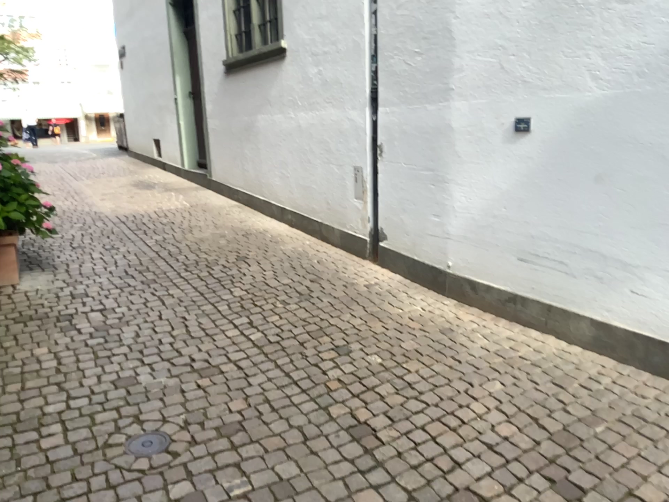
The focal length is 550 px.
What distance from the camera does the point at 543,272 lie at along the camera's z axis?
3244 mm

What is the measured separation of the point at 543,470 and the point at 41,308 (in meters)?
3.34

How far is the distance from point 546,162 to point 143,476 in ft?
8.52

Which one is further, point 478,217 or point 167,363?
point 478,217

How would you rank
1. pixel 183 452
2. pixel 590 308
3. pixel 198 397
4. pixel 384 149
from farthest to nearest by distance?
pixel 384 149 → pixel 590 308 → pixel 198 397 → pixel 183 452

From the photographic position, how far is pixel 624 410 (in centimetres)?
250

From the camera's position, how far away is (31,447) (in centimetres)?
232

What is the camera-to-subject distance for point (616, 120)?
2.75 metres

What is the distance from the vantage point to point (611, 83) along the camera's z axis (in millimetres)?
2748

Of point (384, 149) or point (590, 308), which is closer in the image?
point (590, 308)

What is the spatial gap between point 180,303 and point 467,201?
7.08ft

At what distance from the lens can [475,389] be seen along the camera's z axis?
2.74 m

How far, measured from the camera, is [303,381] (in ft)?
9.55

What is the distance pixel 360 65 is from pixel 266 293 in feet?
6.66

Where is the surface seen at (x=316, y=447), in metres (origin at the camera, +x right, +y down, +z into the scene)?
(-0.06, 0.85, 2.38)

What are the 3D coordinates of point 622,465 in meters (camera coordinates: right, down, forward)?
(1.16, 0.85, 2.18)

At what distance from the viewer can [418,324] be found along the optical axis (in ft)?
11.5

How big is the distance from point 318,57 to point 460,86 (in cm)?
179

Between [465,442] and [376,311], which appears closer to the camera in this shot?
[465,442]

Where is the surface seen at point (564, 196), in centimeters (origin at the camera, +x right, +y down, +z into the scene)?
(132, -31, 306)

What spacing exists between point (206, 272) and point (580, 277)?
9.57 ft

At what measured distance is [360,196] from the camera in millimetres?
4816

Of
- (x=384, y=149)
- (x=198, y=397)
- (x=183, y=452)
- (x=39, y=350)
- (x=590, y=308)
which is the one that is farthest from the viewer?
(x=384, y=149)
